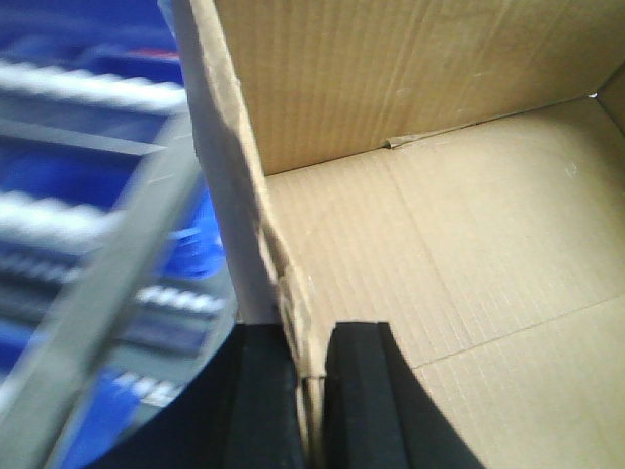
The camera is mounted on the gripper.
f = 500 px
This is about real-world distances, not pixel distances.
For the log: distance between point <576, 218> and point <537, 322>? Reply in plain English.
approx 85 mm
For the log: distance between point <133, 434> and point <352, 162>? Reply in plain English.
approx 293 mm
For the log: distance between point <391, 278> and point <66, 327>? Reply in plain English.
approx 213 mm
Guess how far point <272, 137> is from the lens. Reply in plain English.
Around 306 mm.
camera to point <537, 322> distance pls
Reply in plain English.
It's about 311 mm away.
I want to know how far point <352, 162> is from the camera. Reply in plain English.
About 350 mm from the camera.
